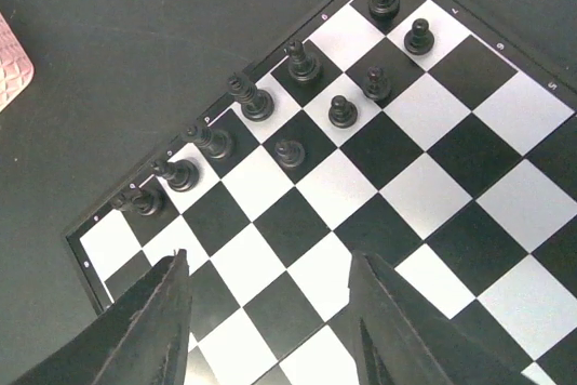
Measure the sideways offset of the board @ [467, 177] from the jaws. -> right by 9.8 centimeters
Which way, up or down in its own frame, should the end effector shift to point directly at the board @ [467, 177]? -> down
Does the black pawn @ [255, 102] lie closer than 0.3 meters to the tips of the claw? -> yes
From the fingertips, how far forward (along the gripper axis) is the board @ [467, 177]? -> about 10.6 centimeters
